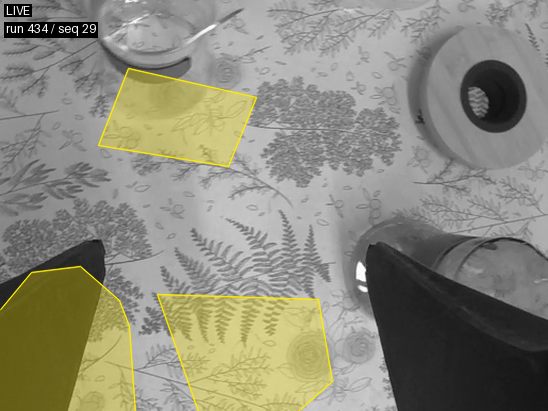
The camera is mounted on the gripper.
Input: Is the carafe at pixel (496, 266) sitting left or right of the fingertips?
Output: right
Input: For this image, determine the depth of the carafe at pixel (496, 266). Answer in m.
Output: 0.257
